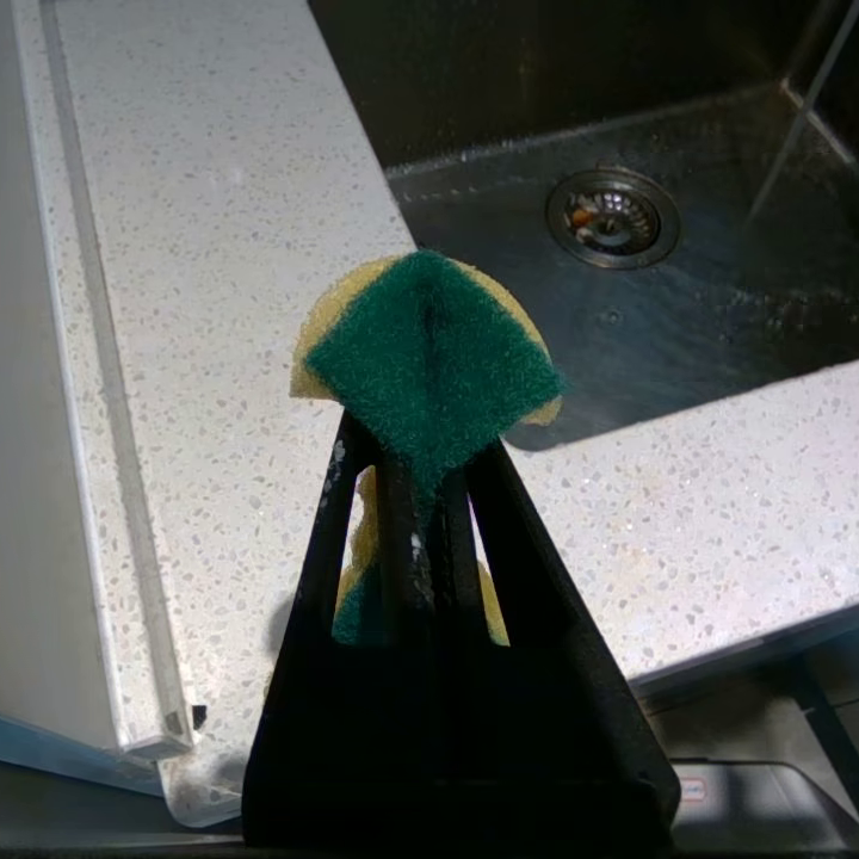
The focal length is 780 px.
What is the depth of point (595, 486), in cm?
33.4
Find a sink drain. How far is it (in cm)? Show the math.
Location: (612, 216)
Edges: (547, 217), (678, 217)
Span in the image = 678 - 547 = 131 px
Actual span ≈ 11.8 cm
Distance from the camera = focal length * actual span / span in the image = 780 * 11.8 / 131 = 70.3 cm
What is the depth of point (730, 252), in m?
0.674
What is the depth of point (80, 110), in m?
0.441
